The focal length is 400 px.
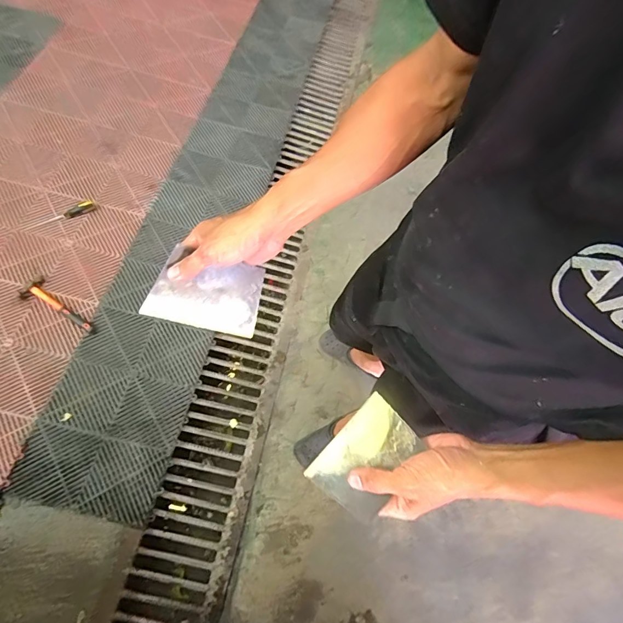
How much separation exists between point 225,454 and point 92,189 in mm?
1162

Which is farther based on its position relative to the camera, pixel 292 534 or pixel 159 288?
pixel 292 534

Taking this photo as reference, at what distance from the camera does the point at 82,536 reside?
1105 millimetres

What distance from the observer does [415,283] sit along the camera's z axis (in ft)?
1.30

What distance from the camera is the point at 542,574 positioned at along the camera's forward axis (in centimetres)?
123.2

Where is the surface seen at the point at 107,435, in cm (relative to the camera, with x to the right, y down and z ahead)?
(-61.6, 37.4, 121.7)

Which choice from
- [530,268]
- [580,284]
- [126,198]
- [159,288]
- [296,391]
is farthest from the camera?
[126,198]

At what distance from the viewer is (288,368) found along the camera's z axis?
1.38 meters

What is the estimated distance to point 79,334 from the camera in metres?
1.34

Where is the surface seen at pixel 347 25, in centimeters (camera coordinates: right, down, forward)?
(21.3, -167.5, 236.1)

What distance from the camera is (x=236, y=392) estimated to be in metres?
1.36

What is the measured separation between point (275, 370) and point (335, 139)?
40.47 inches

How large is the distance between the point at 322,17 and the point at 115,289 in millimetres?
2035

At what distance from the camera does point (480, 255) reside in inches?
12.17

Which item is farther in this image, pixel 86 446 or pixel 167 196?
pixel 167 196

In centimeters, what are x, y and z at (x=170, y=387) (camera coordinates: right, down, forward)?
(-45.5, 24.5, 130.1)

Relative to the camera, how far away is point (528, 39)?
8.55 inches

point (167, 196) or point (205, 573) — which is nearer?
point (205, 573)

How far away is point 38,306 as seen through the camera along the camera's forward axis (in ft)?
4.48

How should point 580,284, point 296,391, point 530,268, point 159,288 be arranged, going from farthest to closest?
1. point 296,391
2. point 159,288
3. point 530,268
4. point 580,284

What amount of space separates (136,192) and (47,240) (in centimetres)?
36.7

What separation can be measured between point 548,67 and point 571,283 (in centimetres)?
11.6

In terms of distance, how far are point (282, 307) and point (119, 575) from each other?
0.93 metres
